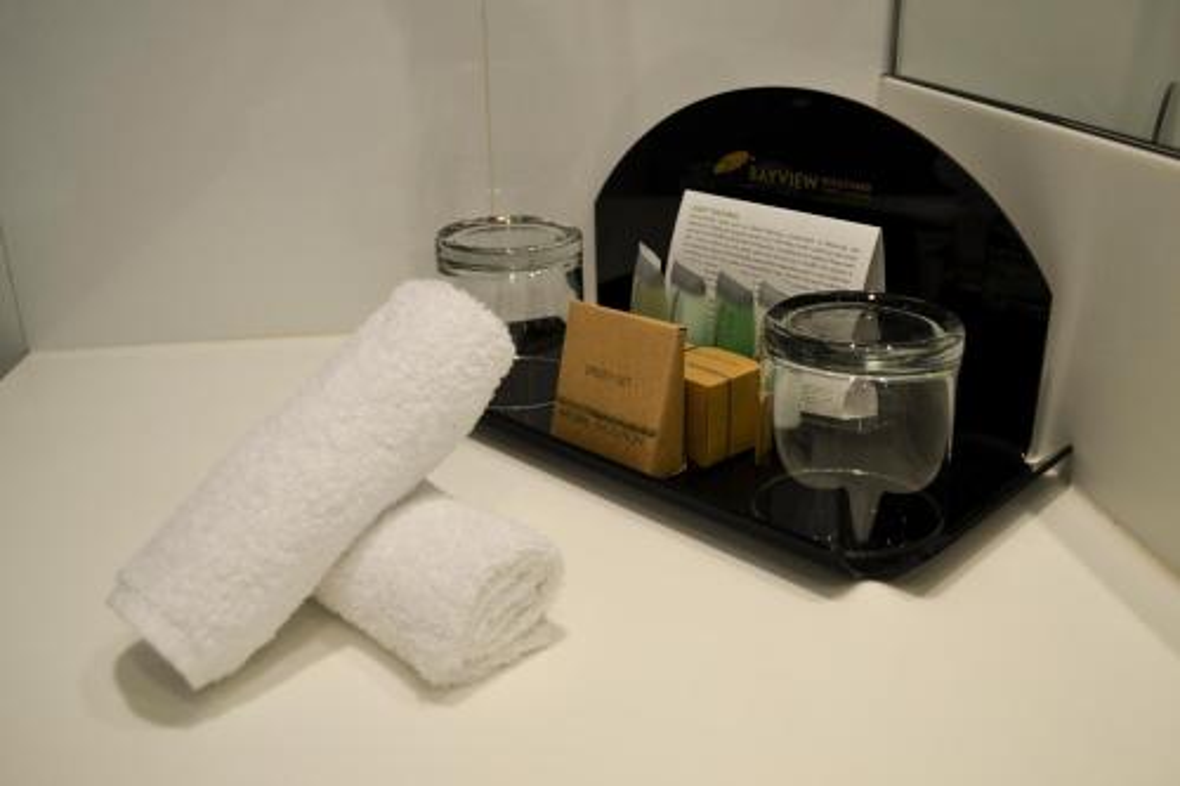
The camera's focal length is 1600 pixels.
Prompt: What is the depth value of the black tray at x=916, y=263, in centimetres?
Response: About 78.4 centimetres

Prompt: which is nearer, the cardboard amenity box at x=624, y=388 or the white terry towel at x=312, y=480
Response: The white terry towel

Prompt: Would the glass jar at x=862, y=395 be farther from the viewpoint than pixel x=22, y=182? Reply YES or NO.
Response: NO

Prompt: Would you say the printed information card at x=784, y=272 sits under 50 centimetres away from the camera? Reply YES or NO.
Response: NO

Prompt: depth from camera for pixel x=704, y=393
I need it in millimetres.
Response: About 748 millimetres

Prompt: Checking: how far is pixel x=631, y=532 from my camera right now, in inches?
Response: About 29.0 inches

